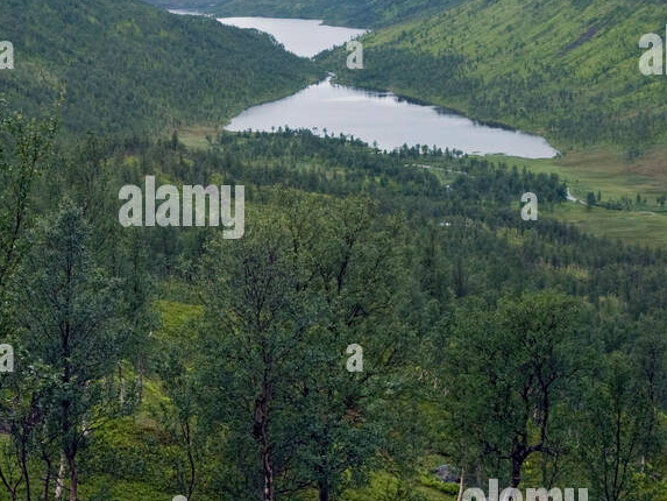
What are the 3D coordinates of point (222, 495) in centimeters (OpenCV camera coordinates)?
(-553, 1217, 3727)

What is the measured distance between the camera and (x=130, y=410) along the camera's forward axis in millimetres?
35459

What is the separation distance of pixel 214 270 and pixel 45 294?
815 centimetres

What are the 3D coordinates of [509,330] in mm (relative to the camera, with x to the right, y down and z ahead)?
(11777, 5605, 56538)

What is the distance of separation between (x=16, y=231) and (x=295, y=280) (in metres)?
14.1

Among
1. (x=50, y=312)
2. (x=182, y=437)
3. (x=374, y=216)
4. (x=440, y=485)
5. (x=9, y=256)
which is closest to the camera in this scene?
(x=9, y=256)

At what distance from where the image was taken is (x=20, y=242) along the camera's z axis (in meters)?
24.4

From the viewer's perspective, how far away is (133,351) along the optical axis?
144ft

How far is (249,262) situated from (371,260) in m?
12.8

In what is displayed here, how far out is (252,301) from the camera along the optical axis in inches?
1358

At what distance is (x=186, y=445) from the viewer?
122 ft

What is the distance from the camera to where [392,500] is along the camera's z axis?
4159cm

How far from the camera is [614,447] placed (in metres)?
34.5

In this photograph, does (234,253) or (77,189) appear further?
(77,189)

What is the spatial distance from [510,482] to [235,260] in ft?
114

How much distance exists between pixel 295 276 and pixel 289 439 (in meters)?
7.60

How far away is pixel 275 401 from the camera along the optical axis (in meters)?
36.0

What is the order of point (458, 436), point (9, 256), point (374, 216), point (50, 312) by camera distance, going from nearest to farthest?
point (9, 256) → point (50, 312) → point (374, 216) → point (458, 436)

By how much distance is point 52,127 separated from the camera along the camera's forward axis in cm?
2442

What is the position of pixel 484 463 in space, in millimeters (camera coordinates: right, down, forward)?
(10997, 16140, 60894)

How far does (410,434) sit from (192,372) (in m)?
13.1

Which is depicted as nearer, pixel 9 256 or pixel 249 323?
pixel 9 256
